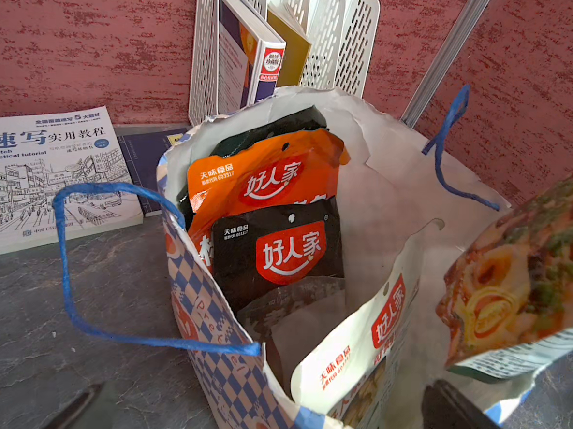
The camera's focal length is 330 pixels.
planar TCP move to the black packet located at (306, 120)	36 millimeters right and 21 millimeters up
remaining stroke from the fingertips to the black packet located at (306, 120)	257 millimeters
left or right from the jaws to the orange packet located at (286, 170)	right
